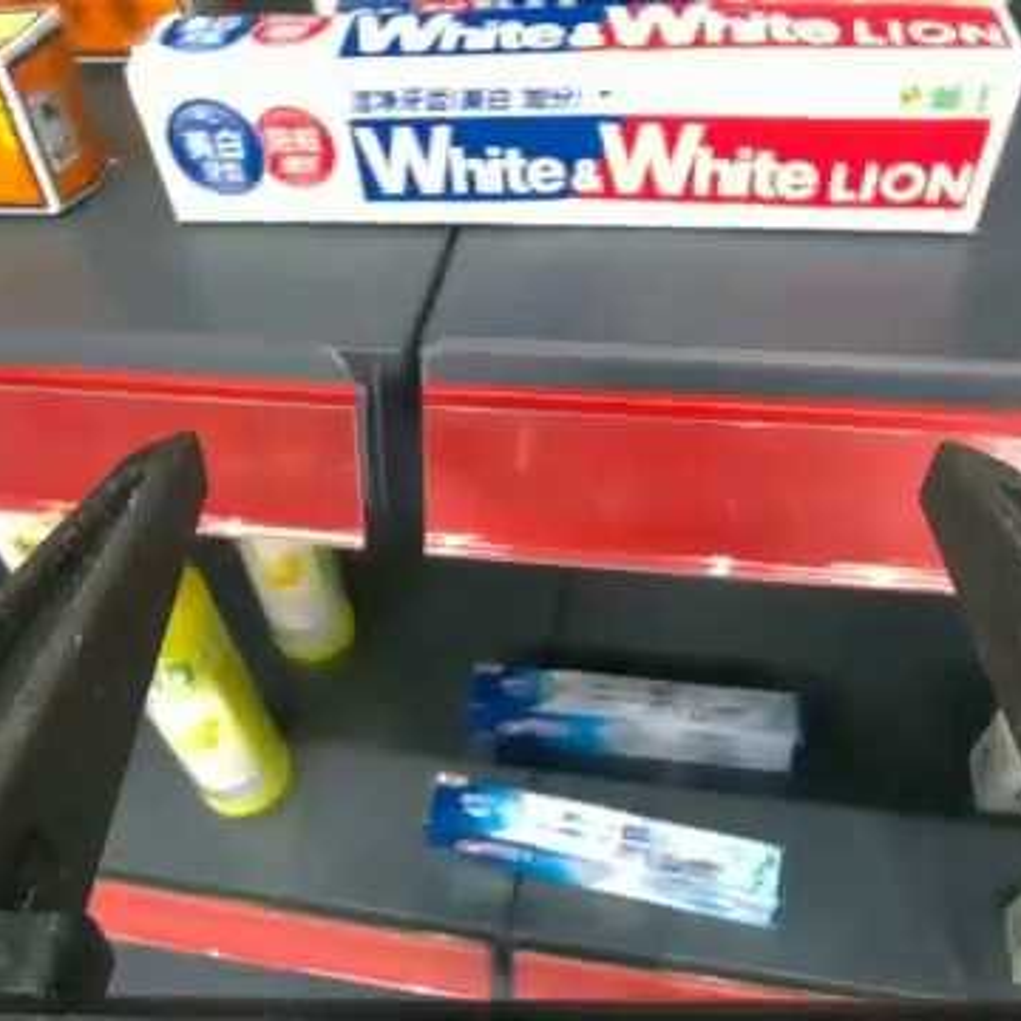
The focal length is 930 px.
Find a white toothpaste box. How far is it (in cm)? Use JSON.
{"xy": [625, 114], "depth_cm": 21.3}
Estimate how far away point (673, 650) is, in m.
0.638
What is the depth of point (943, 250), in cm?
21.5
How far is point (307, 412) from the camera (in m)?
0.208
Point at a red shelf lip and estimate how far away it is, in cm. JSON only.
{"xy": [727, 486], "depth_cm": 19.1}
